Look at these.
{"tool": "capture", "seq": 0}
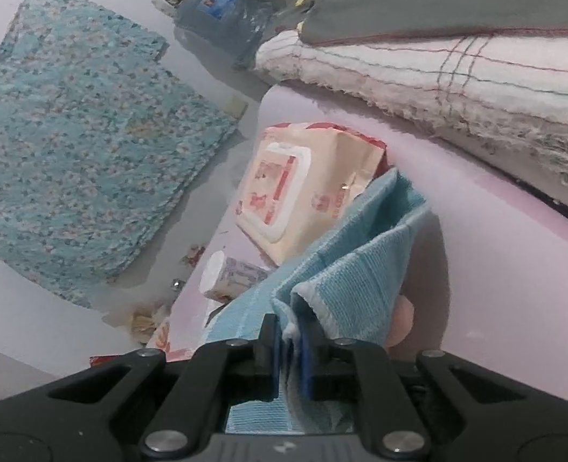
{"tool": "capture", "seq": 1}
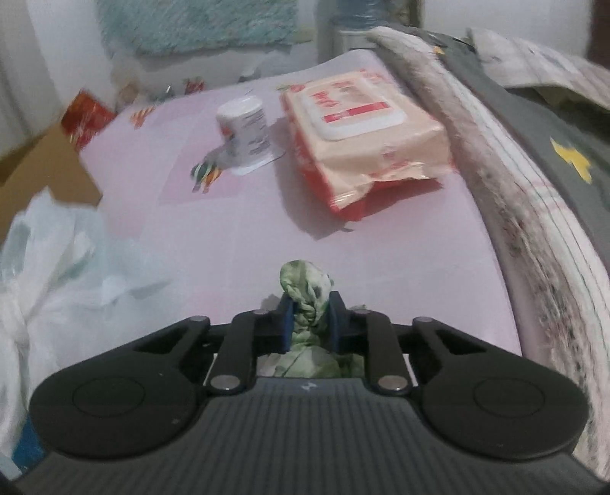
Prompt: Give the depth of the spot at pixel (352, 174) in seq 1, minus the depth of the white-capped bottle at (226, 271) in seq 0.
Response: -148 millimeters

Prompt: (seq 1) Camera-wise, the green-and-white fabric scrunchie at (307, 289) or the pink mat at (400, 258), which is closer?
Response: the green-and-white fabric scrunchie

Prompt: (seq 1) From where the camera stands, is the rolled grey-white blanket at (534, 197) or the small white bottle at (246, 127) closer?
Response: the rolled grey-white blanket

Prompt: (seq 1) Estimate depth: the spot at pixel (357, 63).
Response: roughly 411 millimeters

